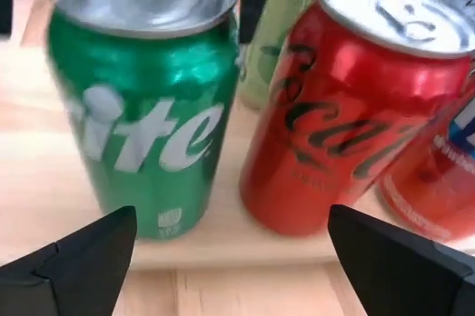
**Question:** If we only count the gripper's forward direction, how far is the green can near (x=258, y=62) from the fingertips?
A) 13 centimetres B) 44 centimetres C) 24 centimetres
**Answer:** A

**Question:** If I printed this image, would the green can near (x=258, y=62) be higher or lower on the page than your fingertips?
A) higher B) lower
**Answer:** A

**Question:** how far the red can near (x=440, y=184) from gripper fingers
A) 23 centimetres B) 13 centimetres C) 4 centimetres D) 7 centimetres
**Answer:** B

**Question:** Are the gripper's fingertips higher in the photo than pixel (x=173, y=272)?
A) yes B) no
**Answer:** A

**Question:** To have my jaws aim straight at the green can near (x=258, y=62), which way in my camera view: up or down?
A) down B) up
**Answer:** B

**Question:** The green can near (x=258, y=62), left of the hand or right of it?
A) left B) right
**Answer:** B

